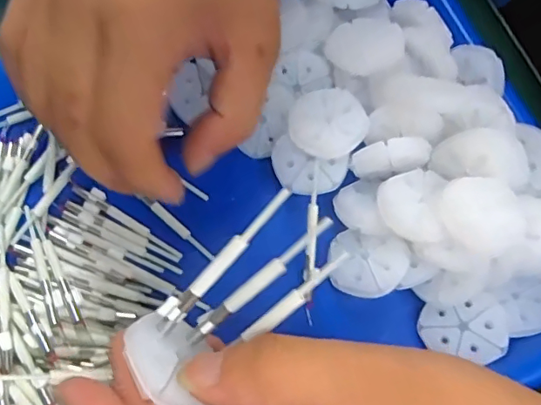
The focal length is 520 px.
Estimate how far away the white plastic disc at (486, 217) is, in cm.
23.6
